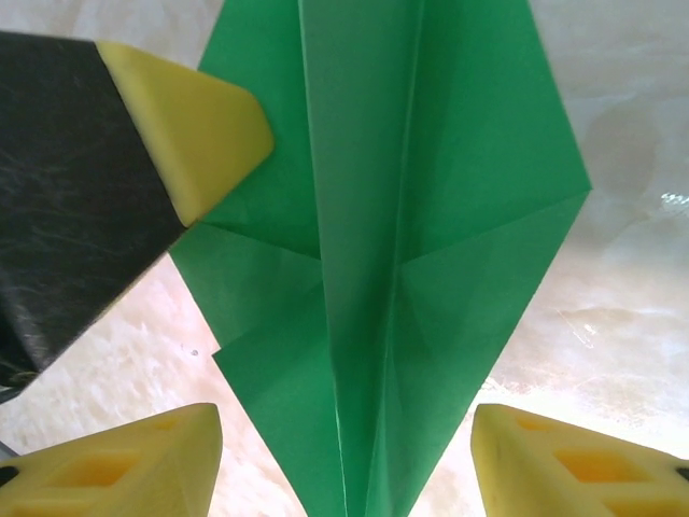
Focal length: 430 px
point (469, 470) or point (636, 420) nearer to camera Of point (469, 470) and point (636, 420), the shallower in depth is point (636, 420).
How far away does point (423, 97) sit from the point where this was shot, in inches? The camera is separated from point (423, 97) by 4.5 inches.
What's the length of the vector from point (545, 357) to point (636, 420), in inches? Between point (545, 357) and point (636, 420), the distance is 1.3 inches.
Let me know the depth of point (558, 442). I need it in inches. The z-distance from the camera to point (558, 442) is 2.8 inches.
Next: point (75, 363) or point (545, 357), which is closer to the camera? Out of point (75, 363) and point (545, 357), closest to the camera is point (545, 357).
